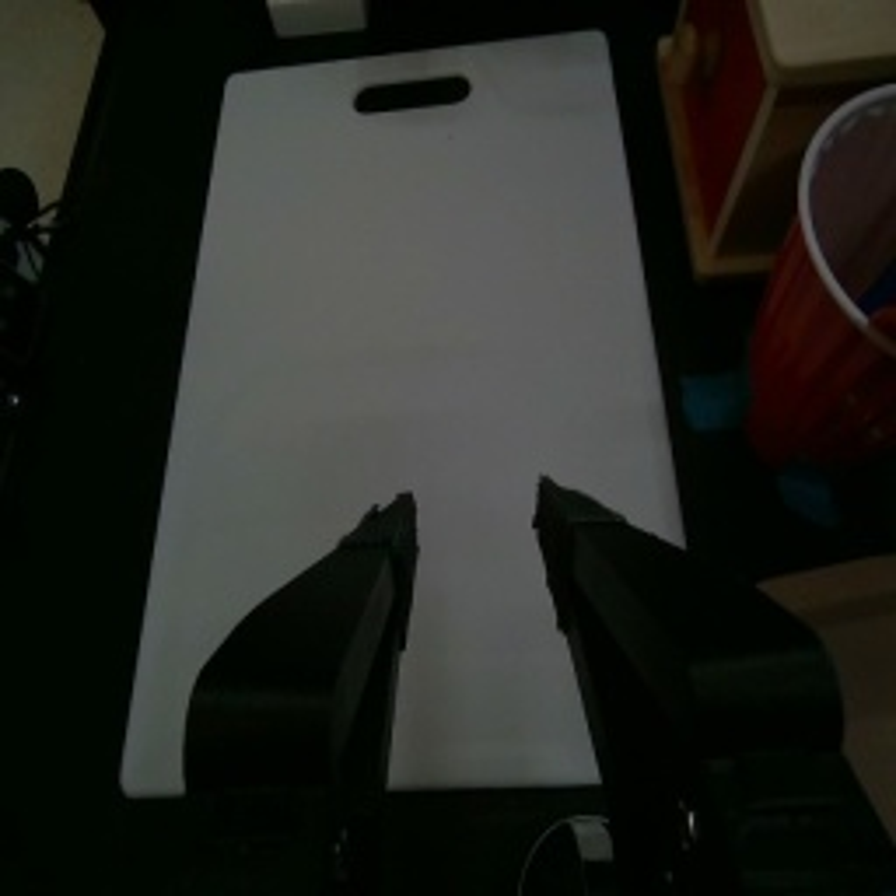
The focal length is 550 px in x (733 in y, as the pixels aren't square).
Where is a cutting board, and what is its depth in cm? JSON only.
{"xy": [446, 306], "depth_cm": 32.1}
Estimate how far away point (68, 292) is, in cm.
36.4
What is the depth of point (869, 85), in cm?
21.4
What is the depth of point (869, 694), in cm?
22.9
